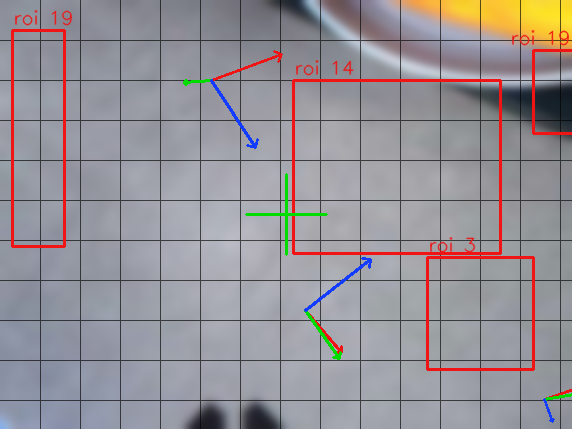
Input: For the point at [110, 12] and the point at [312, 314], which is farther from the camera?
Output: point at [110, 12]
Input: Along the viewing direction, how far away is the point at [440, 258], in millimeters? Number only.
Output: 307
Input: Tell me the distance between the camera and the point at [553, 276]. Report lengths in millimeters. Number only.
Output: 295
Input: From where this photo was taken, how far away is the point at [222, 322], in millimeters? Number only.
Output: 326
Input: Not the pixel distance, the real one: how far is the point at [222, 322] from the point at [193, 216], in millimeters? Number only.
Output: 44
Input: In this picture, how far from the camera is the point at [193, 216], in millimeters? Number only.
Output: 338
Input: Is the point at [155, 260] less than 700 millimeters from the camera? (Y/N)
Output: Y.
